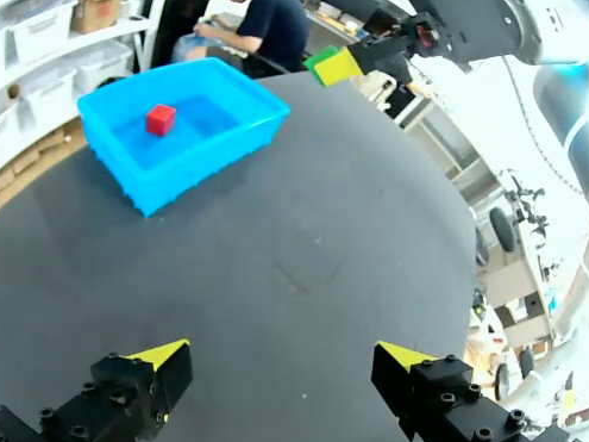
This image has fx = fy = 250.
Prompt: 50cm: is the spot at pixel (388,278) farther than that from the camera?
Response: no

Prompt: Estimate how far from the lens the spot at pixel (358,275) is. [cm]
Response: 32.2

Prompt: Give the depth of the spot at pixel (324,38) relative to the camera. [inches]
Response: 83.9

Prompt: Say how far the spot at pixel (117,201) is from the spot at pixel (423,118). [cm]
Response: 294.0

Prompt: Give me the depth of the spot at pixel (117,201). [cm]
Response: 22.1

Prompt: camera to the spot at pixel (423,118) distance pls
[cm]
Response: 238.7

